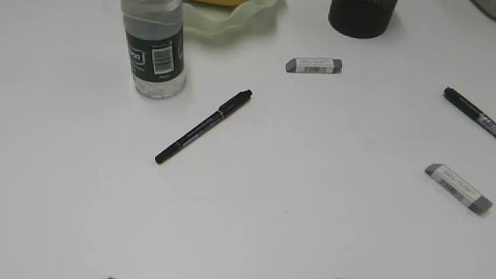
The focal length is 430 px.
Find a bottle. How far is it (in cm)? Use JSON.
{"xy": [152, 19], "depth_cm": 41.7}
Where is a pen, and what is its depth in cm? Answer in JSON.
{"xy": [231, 105], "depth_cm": 47.8}
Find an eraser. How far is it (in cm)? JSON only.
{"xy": [461, 189], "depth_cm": 42.1}
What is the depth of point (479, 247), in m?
0.397
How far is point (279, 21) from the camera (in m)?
0.582
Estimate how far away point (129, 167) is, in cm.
43.8
